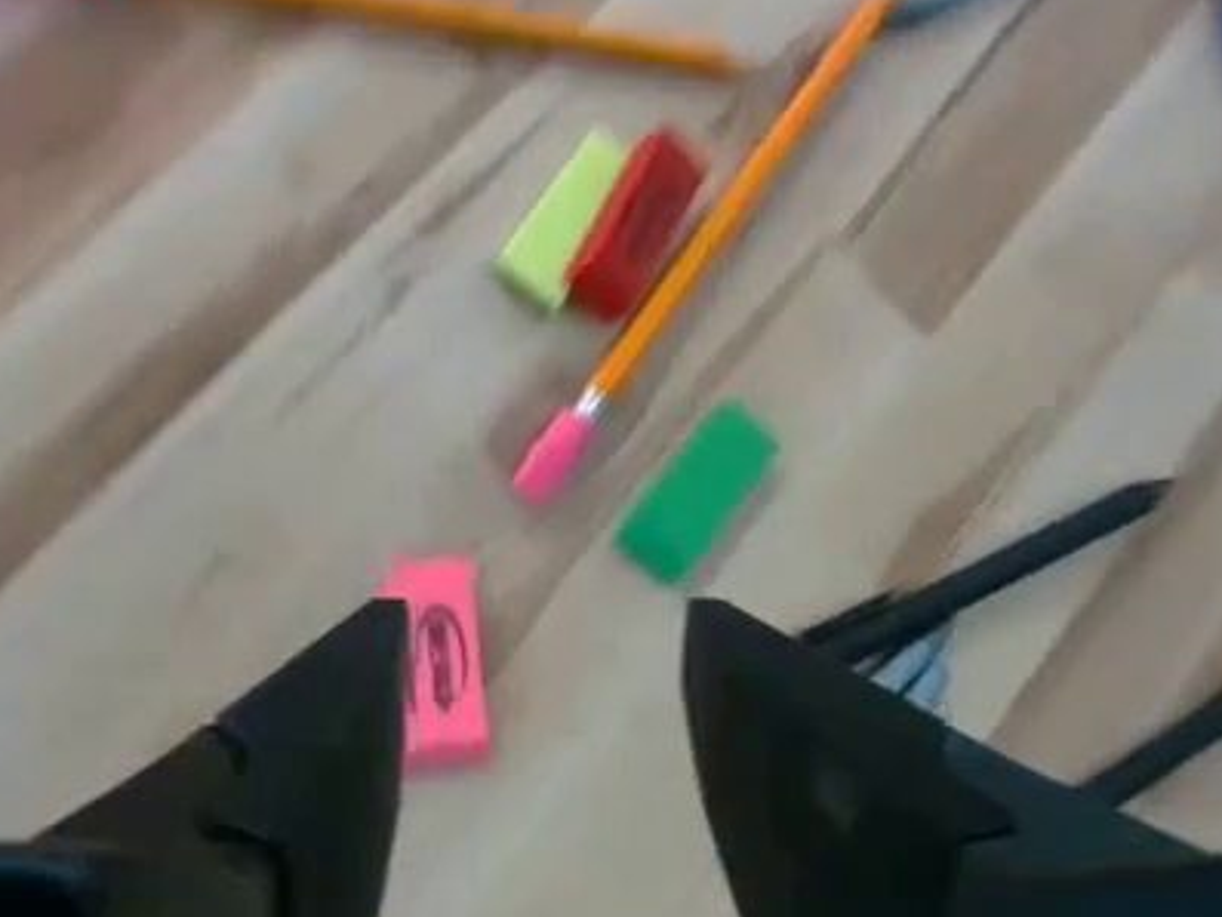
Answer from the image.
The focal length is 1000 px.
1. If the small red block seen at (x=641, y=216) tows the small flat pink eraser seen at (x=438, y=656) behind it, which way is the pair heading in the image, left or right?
right
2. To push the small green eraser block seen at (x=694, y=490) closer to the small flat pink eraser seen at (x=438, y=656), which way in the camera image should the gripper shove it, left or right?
left
